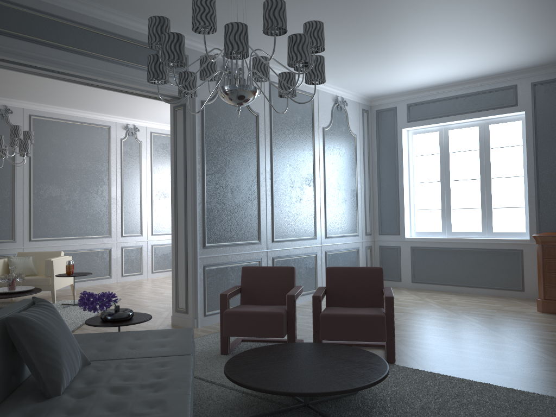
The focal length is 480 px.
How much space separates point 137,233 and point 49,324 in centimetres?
649

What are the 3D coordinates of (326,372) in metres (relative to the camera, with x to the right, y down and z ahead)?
(0.25, 0.87, 2.45)

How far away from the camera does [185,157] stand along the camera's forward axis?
4.63 m

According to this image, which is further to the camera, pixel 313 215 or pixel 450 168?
pixel 450 168

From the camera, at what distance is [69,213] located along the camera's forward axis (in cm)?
737

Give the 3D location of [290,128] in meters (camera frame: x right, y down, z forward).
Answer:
(0.15, -0.85, 5.73)

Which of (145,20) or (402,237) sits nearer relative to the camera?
(145,20)

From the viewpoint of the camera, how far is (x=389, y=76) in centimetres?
595

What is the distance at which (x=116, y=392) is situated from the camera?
187 centimetres

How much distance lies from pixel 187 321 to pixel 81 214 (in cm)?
380

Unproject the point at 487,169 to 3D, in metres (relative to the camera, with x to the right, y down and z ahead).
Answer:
(2.72, -0.40, 6.24)

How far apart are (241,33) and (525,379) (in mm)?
2641

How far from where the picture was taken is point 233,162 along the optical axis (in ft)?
16.4

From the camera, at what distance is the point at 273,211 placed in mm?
5416

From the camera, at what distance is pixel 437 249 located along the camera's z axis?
6479 millimetres

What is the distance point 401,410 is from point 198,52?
3631 millimetres

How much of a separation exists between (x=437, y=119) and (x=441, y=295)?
2.34 m

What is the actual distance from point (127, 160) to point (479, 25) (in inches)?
231

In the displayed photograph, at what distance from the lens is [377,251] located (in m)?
7.08

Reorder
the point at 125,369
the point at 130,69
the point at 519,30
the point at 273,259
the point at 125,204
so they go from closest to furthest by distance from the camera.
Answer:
the point at 125,369
the point at 130,69
the point at 519,30
the point at 273,259
the point at 125,204

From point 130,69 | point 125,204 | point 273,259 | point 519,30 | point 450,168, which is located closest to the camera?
point 130,69

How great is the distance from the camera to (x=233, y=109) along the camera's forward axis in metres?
5.02

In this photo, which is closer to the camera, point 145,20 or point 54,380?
point 54,380
